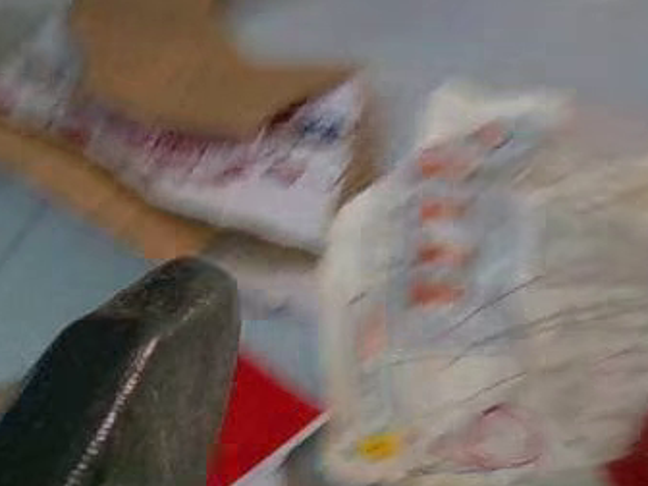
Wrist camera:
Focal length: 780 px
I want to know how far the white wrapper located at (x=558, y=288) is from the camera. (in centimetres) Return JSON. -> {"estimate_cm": 18.8}
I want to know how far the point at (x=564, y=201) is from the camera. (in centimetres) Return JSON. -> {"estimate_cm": 20.2}
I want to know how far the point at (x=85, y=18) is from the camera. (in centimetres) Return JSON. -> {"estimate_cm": 26.1}
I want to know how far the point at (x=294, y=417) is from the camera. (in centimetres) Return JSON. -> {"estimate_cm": 16.7}
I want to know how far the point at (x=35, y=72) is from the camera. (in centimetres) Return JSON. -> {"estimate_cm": 24.0}
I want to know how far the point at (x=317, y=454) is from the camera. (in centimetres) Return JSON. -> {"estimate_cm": 16.0}
